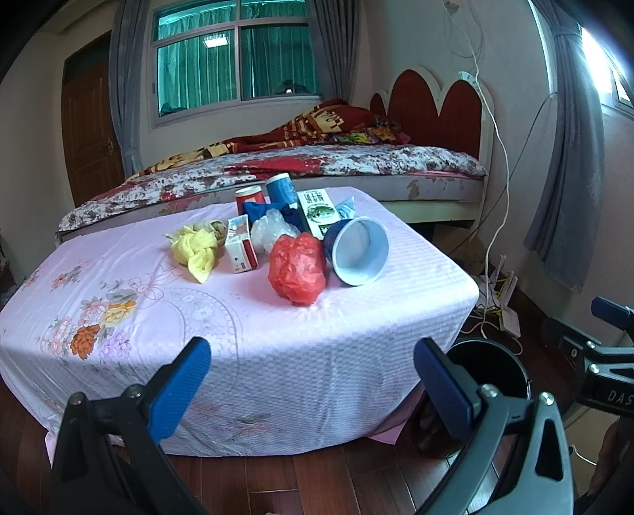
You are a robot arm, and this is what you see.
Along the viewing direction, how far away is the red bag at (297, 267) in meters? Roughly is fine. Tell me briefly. It's 0.3 m away.
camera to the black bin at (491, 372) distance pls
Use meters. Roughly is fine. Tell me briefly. It's about 0.4 m away.
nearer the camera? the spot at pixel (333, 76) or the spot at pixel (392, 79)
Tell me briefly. Going with the spot at pixel (392, 79).
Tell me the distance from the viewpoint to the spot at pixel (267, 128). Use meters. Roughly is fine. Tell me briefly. 1.9 m from the camera.
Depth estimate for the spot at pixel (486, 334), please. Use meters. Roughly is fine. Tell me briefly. 0.7 m or so.
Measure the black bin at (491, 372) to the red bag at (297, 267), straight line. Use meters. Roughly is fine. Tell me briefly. It comes to 0.5 m.
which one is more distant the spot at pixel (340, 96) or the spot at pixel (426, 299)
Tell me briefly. The spot at pixel (340, 96) lies farther out.
